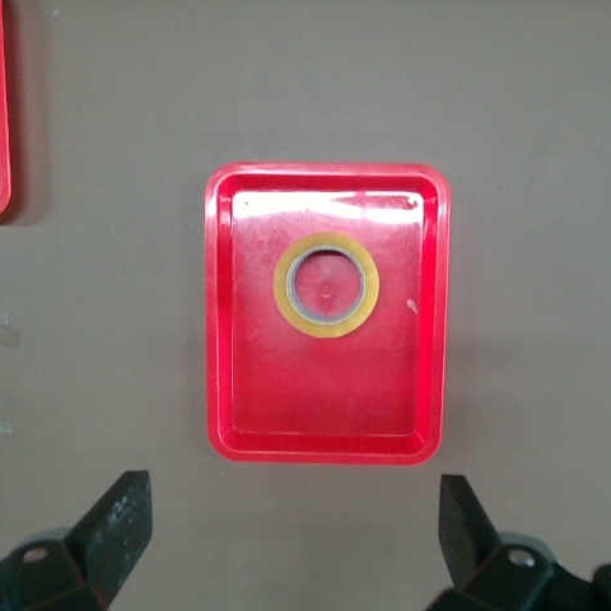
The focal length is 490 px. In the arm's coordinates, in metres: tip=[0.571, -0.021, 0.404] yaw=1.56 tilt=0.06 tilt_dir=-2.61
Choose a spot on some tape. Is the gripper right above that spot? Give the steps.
Tape: pixel (322, 327)
Where the gripper would land: (331, 335)
Error right in the image ~ -0.009 m
Error up in the image ~ 0.013 m
Image right, in the arm's axes = (cos(yaw), sin(yaw)) = (cos(1.56), sin(1.56)) = (0.011, 1.000)
Image up, in the arm's axes = (-sin(yaw), cos(yaw)) = (-1.000, 0.011)
Move = error right * image right + error up * image up = -0.009 * (0.011, 1.000) + 0.013 * (-1.000, 0.011) = (-0.013, -0.009) m
Goal = tip + move = (0.571, -0.021) + (-0.013, -0.009) = (0.558, -0.030) m
Length of the move = sqrt((-0.013)**2 + (-0.009)**2) = 0.016 m
Lined up (within 0.02 m)? 0.016 < 0.02, so yes
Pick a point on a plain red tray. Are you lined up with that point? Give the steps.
Plain red tray: pixel (294, 395)
Where the gripper would land: (331, 335)
Error right in the image ~ -0.044 m
Error up in the image ~ -0.070 m
Image right, in the arm's axes = (cos(yaw), sin(yaw)) = (cos(1.56), sin(1.56)) = (0.011, 1.000)
Image up, in the arm's axes = (-sin(yaw), cos(yaw)) = (-1.000, 0.011)
Move = error right * image right + error up * image up = -0.044 * (0.011, 1.000) + (-0.070) * (-1.000, 0.011) = (0.070, -0.045) m
Goal = tip + move = (0.571, -0.021) + (0.070, -0.045) = (0.641, -0.066) m
Length of the move = sqrt(0.070**2 + (-0.045)**2) = 0.083 m
Lined up (within 0.02 m)? 0.083 >= 0.02, so no
